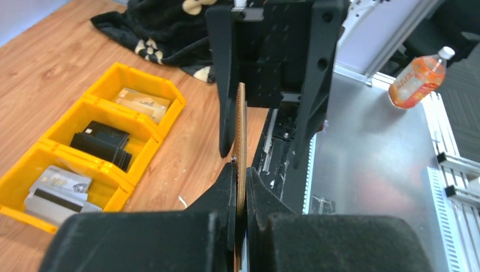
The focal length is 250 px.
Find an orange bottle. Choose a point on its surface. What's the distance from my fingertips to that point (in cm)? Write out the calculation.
Where the fingertips would meet: pixel (243, 169), depth ≈ 14.9 cm
Orange bottle: pixel (420, 79), depth ≈ 70.5 cm
Ahead = object depth − fingertip depth = 70.5 − 14.9 = 55.6 cm
Right of the fingertips ≈ 51.5 cm
Down from the fingertips ≈ -19.2 cm
Straight-line distance = √(ahead² + right² + down²) = √(55.6² + 51.5² + (-19.2)²) = 78.2 cm
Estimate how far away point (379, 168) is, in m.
0.65
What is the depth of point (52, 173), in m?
0.46
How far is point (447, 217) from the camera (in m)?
0.61
